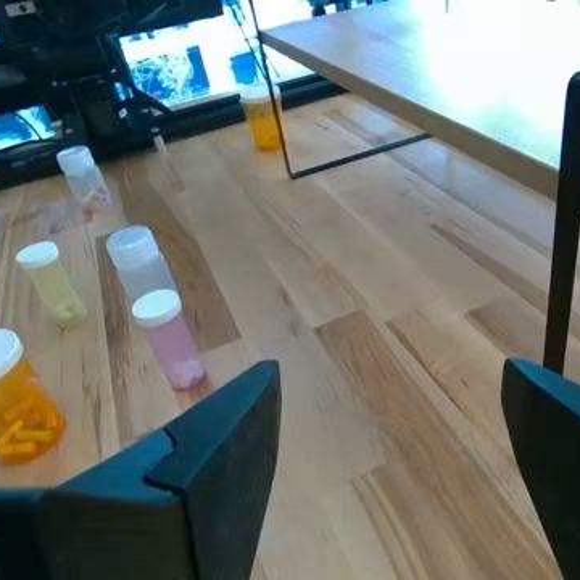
From the camera's viewpoint, on which side of the yellowish bottle at column 41, row 263 is the pink bottle at column 158, row 305 not located: right or left? Answer in JSON. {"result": "left"}
To hold on to the pink bottle at column 158, row 305 for as long as possible while panning, which way should the camera go, right or left? Answer in JSON. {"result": "left"}
